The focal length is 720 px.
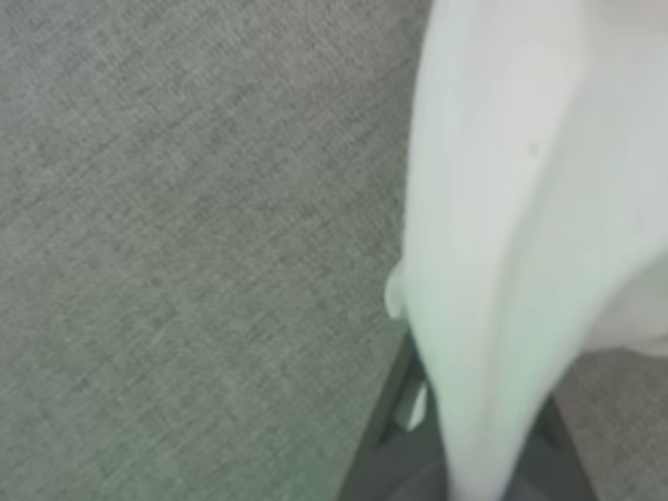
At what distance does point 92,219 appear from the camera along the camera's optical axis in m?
0.156

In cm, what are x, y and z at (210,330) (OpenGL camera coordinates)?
(-2.3, -1.5, -14.3)

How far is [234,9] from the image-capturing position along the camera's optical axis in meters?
0.158

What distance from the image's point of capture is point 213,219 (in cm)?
14.8

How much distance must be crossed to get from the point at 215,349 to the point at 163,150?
0.042 meters

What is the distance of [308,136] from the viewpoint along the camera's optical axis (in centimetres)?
14.6

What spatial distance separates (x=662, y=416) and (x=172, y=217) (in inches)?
3.93

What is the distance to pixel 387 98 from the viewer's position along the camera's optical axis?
143 mm

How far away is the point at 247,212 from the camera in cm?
14.6

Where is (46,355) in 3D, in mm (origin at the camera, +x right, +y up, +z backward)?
(-54, -20, -152)

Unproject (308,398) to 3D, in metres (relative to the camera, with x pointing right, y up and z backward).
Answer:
(-0.004, -0.027, -0.135)

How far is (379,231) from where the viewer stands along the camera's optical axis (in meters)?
0.137

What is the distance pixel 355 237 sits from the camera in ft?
0.454

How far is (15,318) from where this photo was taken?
6.15 inches
